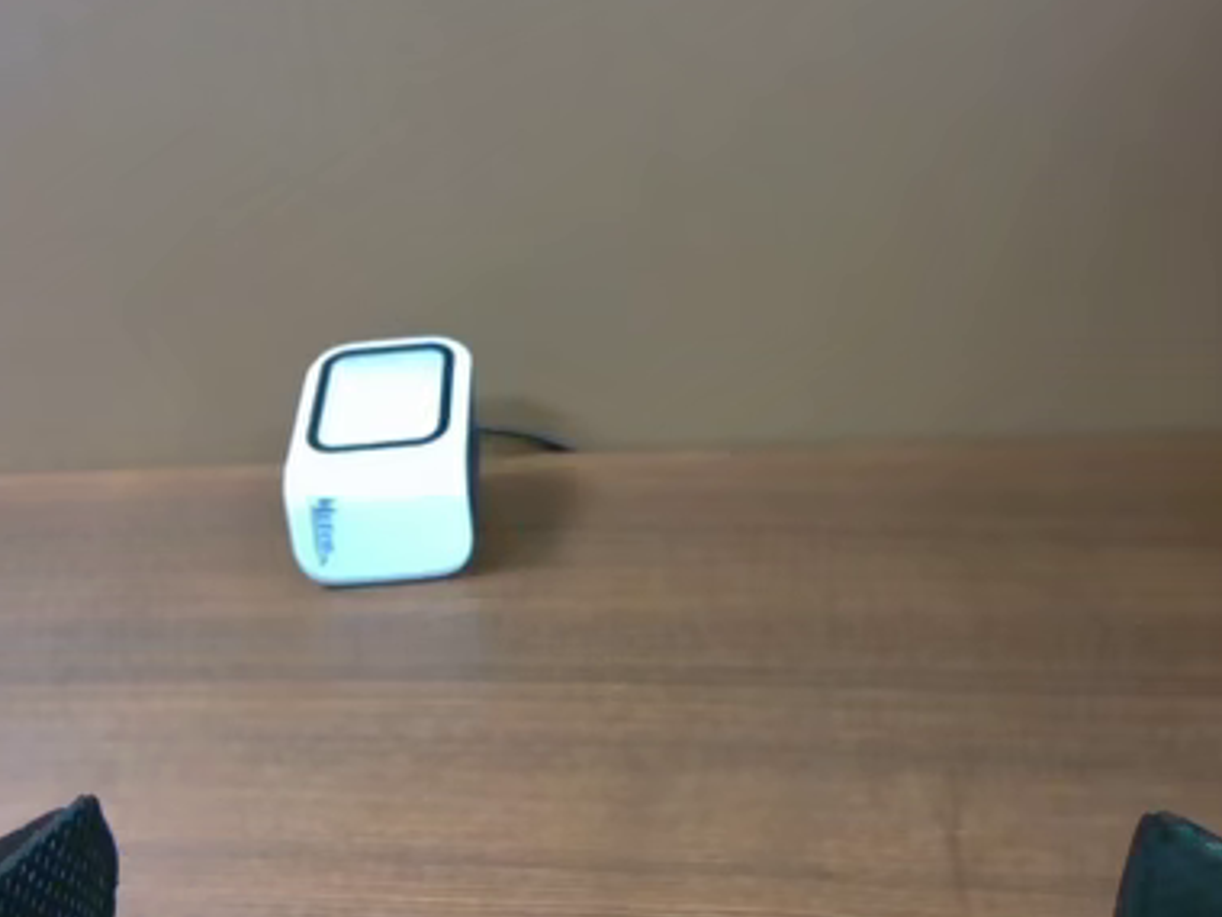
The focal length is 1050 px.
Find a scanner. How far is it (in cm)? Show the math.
Pixel: (384, 461)
Edge pixels: (284, 461), (477, 461)
Size in the image = 477 − 284 = 193 px
Actual size ≈ 9.5 cm
Distance from the camera = focal length × actual size / size in the image = 1050 × 9.5 / 193 = 51.7 cm
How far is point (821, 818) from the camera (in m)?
0.35
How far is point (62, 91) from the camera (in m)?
0.58
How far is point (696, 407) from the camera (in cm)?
62.6
